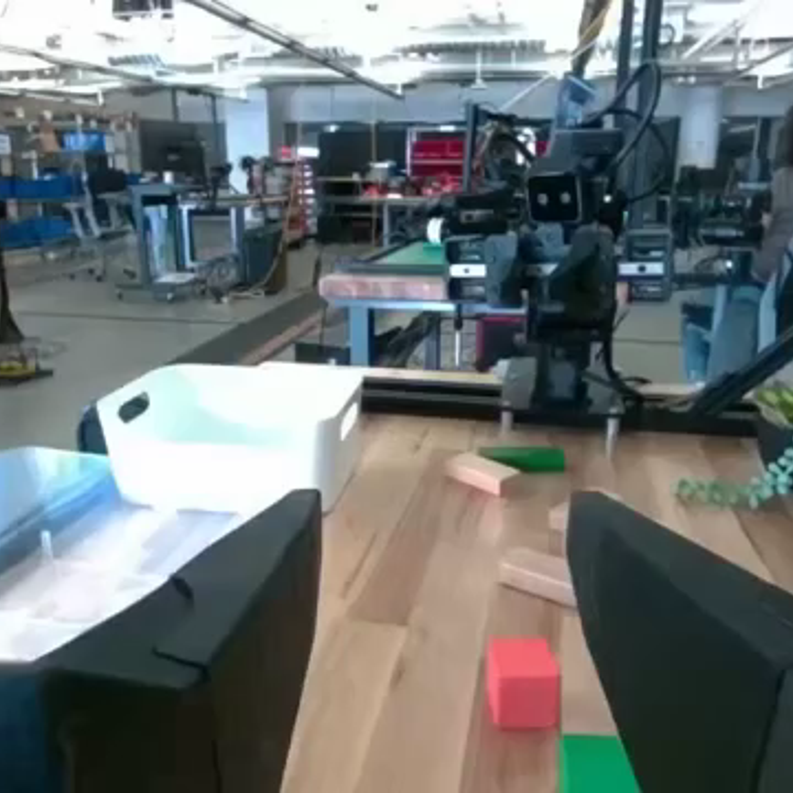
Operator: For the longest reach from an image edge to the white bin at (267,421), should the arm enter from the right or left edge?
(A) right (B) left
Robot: (A)
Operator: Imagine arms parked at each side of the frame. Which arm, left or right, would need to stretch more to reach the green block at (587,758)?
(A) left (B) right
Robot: (A)
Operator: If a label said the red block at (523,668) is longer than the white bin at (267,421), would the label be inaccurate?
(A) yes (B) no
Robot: (A)
